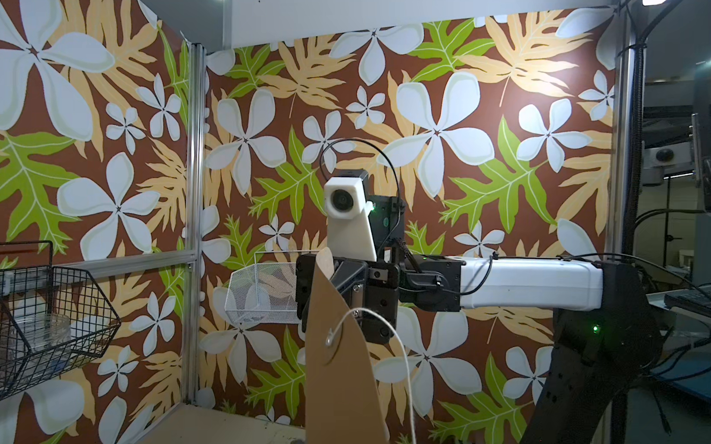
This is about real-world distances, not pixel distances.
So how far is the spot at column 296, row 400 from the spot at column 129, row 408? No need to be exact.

15 inches

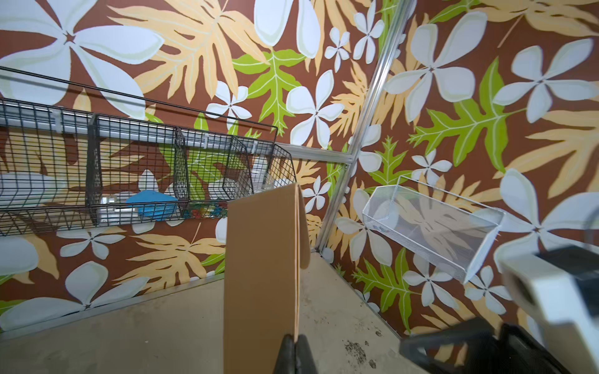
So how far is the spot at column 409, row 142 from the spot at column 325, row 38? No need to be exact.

14 inches

